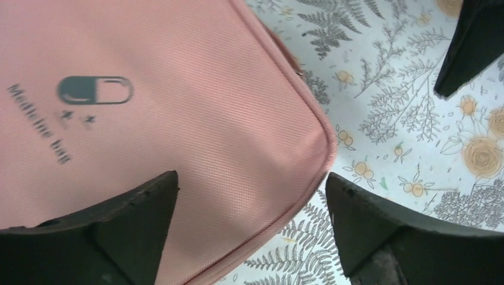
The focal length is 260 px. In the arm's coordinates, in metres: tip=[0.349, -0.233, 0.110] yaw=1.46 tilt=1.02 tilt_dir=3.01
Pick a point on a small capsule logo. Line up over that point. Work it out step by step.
Small capsule logo: pixel (82, 90)
Where the gripper would land: (249, 177)
Gap right in the picture ≈ -0.097 m
Gap up in the picture ≈ 0.050 m
Picture right, in the arm's axes = (cos(yaw), sin(yaw)) = (cos(1.46), sin(1.46)) = (0.111, 0.994)
Picture up, in the arm's axes = (-sin(yaw), cos(yaw)) = (-0.994, 0.111)
Move = gap right × picture right + gap up × picture up = -0.097 × (0.111, 0.994) + 0.050 × (-0.994, 0.111) = (-0.060, -0.091) m
Goal = tip + move = (0.349, -0.233) + (-0.060, -0.091) = (0.289, -0.324) m
Distance to move = √((-0.060)² + (-0.091)²) = 0.109 m
Lined up before moving (within 0.02 m)? 0.109 ≥ 0.02, so no
